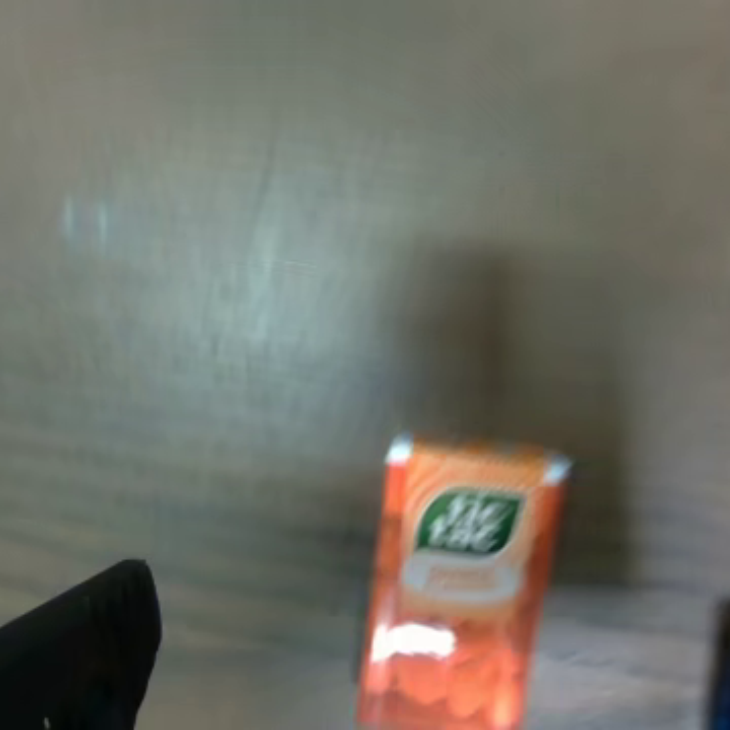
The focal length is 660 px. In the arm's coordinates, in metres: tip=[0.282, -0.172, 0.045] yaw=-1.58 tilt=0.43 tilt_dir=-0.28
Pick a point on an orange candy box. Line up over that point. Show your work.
Orange candy box: at (465, 578)
Spot straight below the gripper: (421, 528)
Gap right in the image ~ 0.009 m
Gap up in the image ~ -0.012 m
Image right, in the arm's axes = (cos(yaw), sin(yaw)) = (cos(-1.58), sin(-1.58)) = (-0.009, -1.000)
Image up, in the arm's axes = (-sin(yaw), cos(yaw)) = (1.000, -0.009)
Move = gap right * image right + gap up * image up = 0.009 * (-0.009, -1.000) + (-0.012) * (1.000, -0.009) = (-0.012, -0.009) m
Target = tip + move = (0.282, -0.172) + (-0.012, -0.009) = (0.270, -0.181) m
Length of the move = sqrt((-0.012)**2 + (-0.009)**2) = 0.015 m
Lined up before moving (within 0.02 m)? 0.015 < 0.02, so yes
